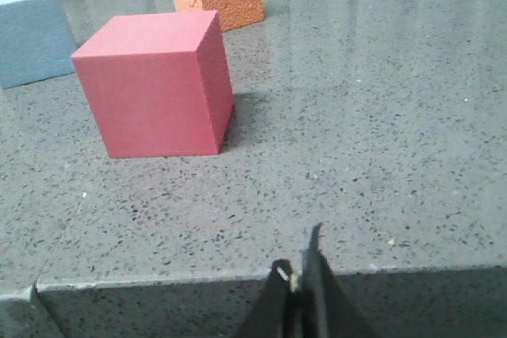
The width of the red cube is 8.1 cm.
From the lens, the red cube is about 22.5 cm away.
